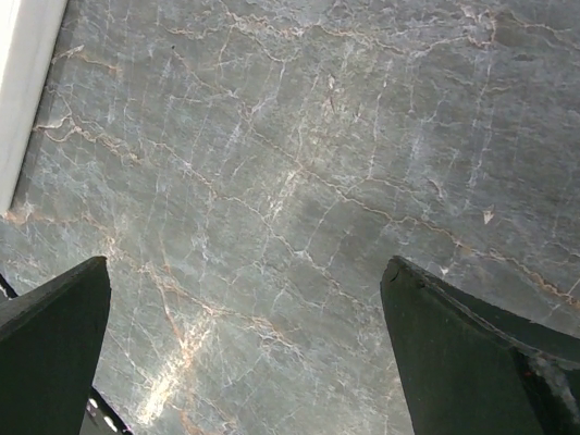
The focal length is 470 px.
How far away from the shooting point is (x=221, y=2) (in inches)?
7.64

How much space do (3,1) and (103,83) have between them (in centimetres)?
5.8

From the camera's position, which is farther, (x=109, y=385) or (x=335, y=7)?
(x=109, y=385)

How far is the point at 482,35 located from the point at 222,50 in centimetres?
10.1

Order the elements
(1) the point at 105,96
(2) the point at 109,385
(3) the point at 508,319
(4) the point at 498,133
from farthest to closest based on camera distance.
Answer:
(2) the point at 109,385 > (1) the point at 105,96 > (4) the point at 498,133 > (3) the point at 508,319

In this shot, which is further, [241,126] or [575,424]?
[241,126]

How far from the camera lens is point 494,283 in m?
0.166

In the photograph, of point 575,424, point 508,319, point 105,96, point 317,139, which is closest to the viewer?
point 575,424

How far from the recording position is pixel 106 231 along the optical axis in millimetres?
249

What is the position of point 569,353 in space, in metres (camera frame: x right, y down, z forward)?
(0.044, 0.021, 0.078)

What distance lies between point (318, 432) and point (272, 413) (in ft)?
0.075

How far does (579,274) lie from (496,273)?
0.076 feet

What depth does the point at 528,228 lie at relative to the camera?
0.158 metres

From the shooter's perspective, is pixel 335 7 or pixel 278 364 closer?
pixel 335 7

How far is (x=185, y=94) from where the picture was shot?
8.26 inches

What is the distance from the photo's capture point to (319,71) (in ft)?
0.592

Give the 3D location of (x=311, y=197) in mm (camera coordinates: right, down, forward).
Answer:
(8, -8, 191)

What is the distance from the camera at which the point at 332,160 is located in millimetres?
184

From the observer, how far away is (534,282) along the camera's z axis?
0.160m

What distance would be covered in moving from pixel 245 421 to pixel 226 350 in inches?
1.40

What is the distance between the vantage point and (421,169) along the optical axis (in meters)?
0.170

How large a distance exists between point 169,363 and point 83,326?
0.133 metres

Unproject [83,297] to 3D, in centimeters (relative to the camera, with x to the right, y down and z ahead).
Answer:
(-5.4, 2.1, 11.9)
